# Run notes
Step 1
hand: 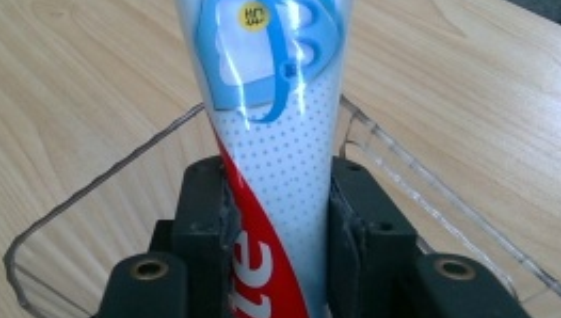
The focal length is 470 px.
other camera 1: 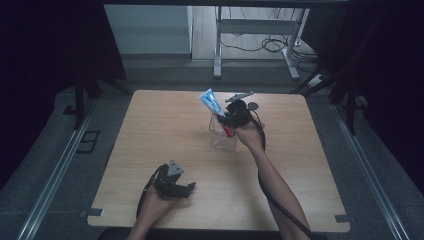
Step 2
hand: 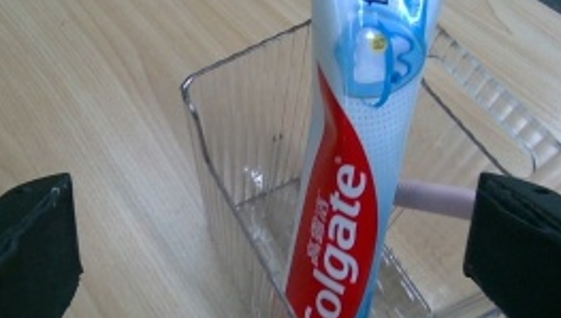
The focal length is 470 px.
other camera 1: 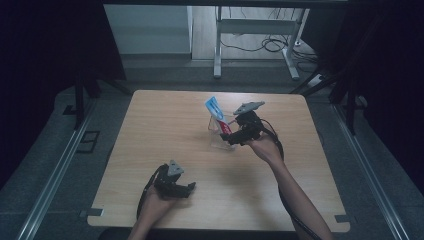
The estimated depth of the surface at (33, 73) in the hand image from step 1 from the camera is 10.7 in.
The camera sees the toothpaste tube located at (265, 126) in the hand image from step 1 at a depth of 3.2 in.
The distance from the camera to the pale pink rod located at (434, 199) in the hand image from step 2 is 6.8 in.
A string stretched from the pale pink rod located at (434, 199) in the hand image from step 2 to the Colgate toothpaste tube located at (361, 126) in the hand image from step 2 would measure 1.7 in.
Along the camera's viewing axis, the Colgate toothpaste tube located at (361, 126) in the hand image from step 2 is 6.0 in out.
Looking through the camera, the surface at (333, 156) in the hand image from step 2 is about 6.2 in away.
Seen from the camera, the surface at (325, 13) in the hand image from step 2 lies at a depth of 6.0 in.
